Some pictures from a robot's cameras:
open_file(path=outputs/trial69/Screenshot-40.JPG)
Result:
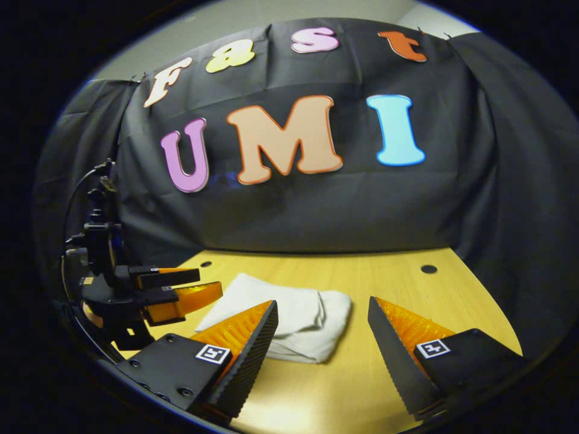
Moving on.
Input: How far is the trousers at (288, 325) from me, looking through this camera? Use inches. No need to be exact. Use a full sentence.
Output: In camera coordinates, the trousers at (288, 325) have a depth of 14 inches.
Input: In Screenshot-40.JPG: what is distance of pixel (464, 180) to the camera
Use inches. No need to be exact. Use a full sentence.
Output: Relative to the camera, pixel (464, 180) sits at a depth of 18 inches.
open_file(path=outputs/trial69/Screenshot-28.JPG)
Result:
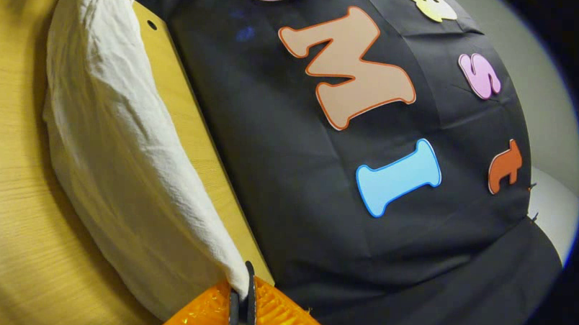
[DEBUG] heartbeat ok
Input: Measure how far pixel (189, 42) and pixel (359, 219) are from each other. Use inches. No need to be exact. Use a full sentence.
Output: The actual distance between pixel (189, 42) and pixel (359, 219) is close to 32 inches.
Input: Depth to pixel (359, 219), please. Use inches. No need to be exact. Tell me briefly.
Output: The picture puts pixel (359, 219) at a depth of 25 inches.
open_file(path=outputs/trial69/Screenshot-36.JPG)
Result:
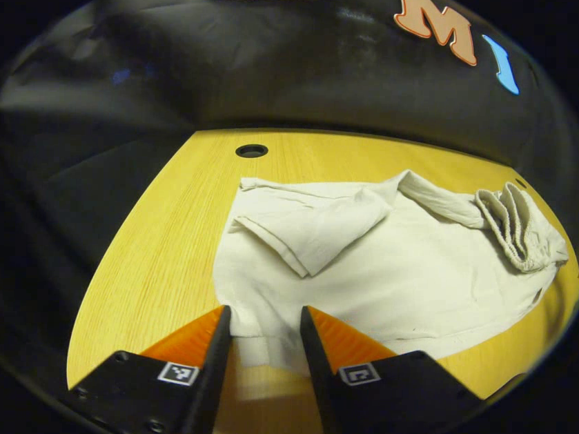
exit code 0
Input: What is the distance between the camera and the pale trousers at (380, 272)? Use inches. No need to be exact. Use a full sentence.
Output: Looking through the camera, the pale trousers at (380, 272) are about 6 inches away.
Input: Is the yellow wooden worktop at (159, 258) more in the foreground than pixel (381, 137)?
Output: yes
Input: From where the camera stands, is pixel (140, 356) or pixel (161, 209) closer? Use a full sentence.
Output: For pixel (140, 356) versus pixel (161, 209), closer to the camera is pixel (140, 356).
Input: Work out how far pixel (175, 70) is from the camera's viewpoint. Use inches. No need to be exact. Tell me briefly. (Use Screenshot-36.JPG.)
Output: Pixel (175, 70) has a depth from the camera of 10 inches.
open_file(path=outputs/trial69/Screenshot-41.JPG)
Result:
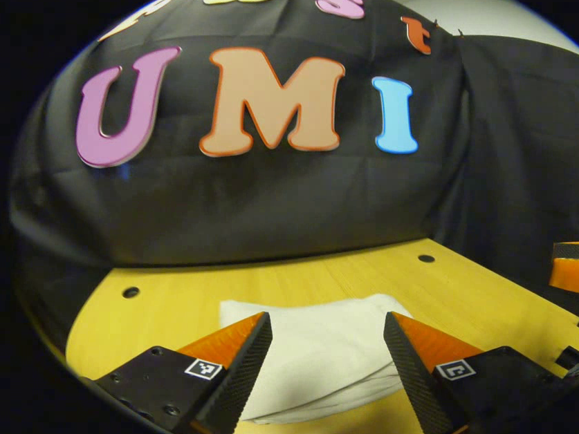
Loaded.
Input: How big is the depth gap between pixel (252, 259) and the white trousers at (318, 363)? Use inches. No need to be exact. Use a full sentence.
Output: The extra depth of pixel (252, 259) over the white trousers at (318, 363) is 14 inches.
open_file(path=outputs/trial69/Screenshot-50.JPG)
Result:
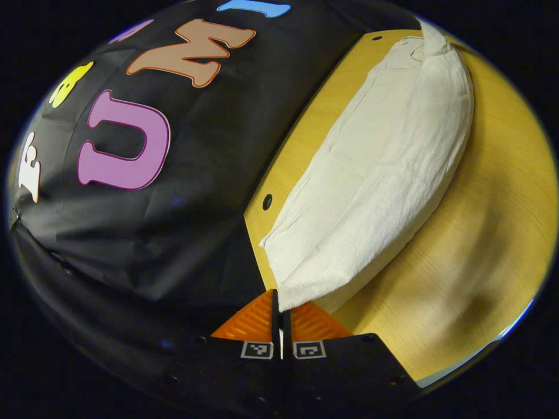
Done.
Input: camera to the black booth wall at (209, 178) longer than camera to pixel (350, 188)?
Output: yes
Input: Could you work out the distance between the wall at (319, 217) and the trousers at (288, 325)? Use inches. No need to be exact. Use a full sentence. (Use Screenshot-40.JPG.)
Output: The distance separating the wall at (319, 217) and the trousers at (288, 325) is roughly 16 inches.
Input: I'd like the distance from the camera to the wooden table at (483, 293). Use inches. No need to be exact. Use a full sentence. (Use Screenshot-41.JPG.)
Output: Relative to the camera, the wooden table at (483, 293) sits at a depth of 14 inches.
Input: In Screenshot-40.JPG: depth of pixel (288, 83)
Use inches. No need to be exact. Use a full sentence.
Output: Seen from the camera, pixel (288, 83) lies at a depth of 21 inches.
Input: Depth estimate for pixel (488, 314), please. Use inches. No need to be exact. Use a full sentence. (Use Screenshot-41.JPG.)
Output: The estimated depth of pixel (488, 314) from the camera is 11 inches.
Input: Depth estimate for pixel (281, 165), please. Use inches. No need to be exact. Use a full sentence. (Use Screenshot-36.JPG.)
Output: Seen from the camera, pixel (281, 165) lies at a depth of 12 inches.
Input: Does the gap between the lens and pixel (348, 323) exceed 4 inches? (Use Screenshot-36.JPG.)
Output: yes
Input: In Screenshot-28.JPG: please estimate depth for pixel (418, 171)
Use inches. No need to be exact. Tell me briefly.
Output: Looking through the camera, pixel (418, 171) is about 25 inches away.
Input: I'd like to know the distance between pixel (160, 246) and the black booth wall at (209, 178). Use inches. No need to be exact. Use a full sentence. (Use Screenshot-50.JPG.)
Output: The actual distance between pixel (160, 246) and the black booth wall at (209, 178) is close to 12 inches.
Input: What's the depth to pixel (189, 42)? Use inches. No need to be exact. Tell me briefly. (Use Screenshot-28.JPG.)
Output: Pixel (189, 42) sits 24 inches from the camera.
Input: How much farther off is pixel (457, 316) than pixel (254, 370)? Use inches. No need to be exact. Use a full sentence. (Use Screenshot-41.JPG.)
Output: Pixel (457, 316) is farther from the camera than pixel (254, 370) by 8 inches.
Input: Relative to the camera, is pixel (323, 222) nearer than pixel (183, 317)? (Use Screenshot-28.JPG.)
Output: no
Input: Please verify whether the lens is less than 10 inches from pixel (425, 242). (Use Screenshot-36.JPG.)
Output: yes
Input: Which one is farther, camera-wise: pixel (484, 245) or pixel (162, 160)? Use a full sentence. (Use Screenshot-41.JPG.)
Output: Ranking pixel (484, 245) and pixel (162, 160) by depth, the farther comes out as pixel (484, 245).
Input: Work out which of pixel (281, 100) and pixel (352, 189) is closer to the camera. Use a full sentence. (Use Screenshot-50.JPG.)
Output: Between pixel (281, 100) and pixel (352, 189), the one that comes first in depth is pixel (352, 189).
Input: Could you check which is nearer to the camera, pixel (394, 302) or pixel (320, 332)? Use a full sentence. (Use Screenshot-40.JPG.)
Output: Of pixel (394, 302) and pixel (320, 332), nearest the camera position is pixel (320, 332).
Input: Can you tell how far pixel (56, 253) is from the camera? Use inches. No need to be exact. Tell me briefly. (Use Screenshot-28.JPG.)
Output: Pixel (56, 253) has a depth from the camera of 4 inches.
